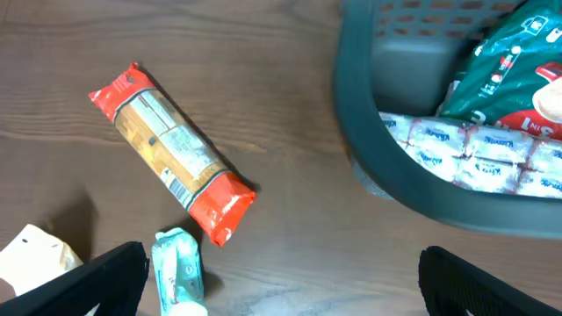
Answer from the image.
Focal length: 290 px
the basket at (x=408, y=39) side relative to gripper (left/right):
right
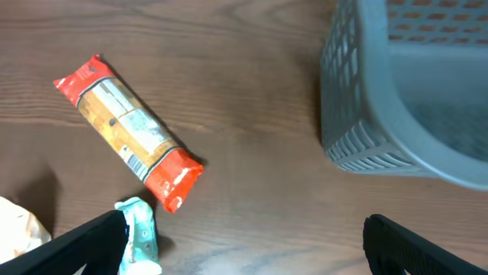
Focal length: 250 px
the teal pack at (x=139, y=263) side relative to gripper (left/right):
left
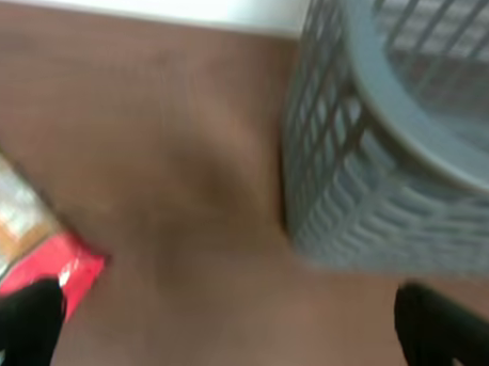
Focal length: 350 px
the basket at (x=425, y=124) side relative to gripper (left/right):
right
